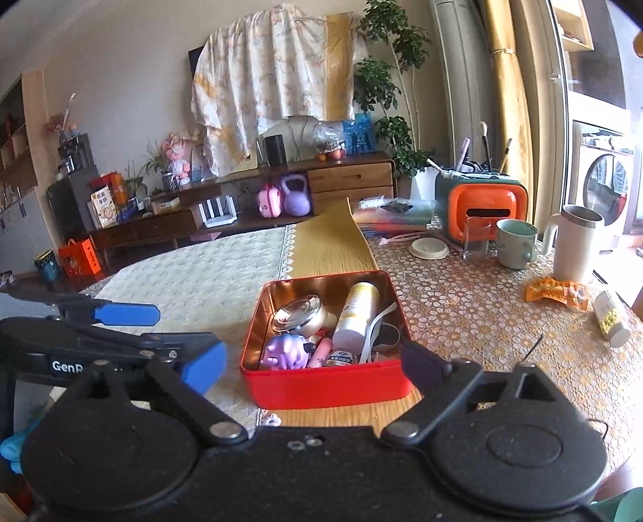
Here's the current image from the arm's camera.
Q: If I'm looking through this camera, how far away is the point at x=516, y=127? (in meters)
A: About 1.143 m from the camera.
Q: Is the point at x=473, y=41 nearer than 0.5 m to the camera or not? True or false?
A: false
